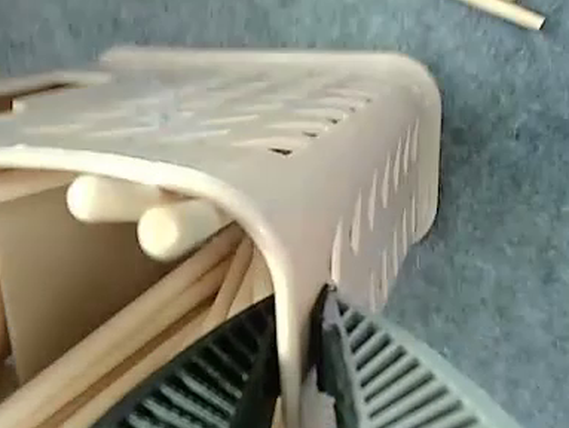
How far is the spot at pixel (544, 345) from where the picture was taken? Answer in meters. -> approximately 0.253 metres
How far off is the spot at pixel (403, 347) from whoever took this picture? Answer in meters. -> approximately 0.109 metres
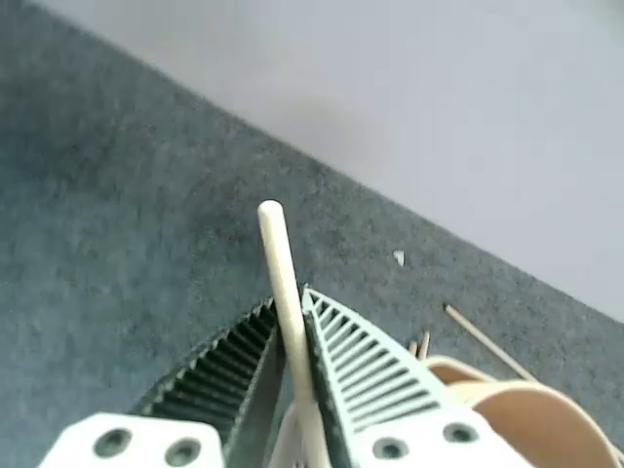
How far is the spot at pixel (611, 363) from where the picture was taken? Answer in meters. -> approximately 0.420 metres
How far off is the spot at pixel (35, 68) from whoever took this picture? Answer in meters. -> approximately 0.327 metres
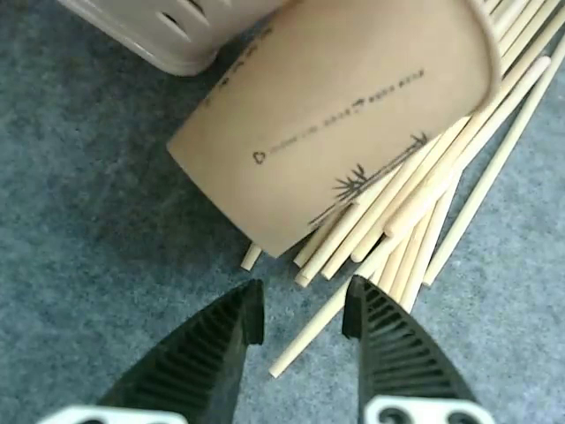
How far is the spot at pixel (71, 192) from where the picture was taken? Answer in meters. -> approximately 0.156 metres
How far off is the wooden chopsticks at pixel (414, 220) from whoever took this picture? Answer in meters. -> approximately 0.171 metres
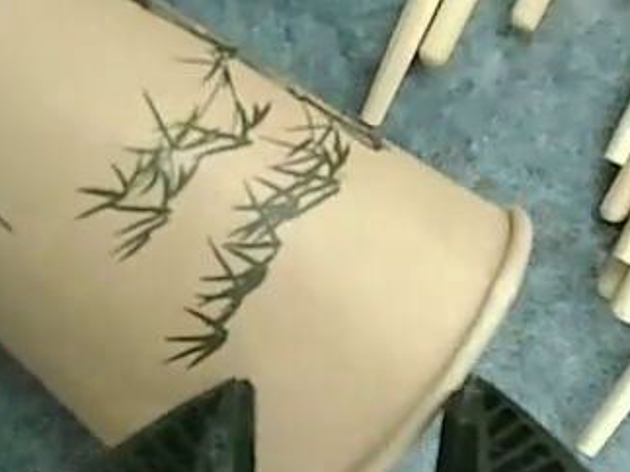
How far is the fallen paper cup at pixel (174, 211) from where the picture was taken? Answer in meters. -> approximately 0.133 metres
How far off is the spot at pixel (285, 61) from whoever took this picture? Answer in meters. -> approximately 0.165 metres
